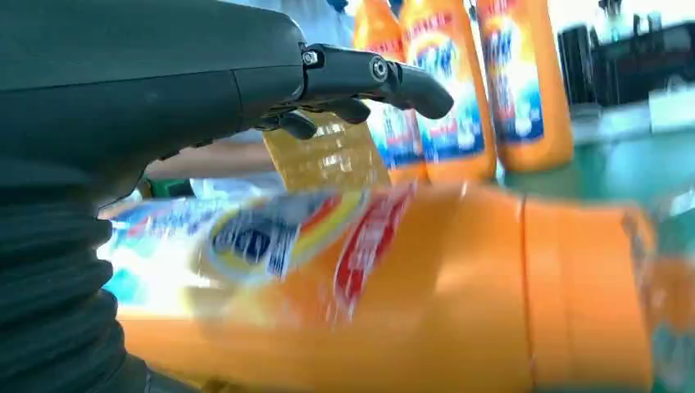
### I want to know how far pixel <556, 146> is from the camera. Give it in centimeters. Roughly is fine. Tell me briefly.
The z-distance from the camera to pixel <556, 146> is 42 cm.

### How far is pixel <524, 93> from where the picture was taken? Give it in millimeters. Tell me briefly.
From the lens, pixel <524, 93> is about 418 mm away.

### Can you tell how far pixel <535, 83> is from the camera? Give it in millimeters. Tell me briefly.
The distance between the lens and pixel <535, 83> is 411 mm.

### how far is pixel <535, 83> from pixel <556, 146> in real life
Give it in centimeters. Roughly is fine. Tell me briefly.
Measured in 3D, the distance from pixel <556, 146> to pixel <535, 83> is 8 cm.

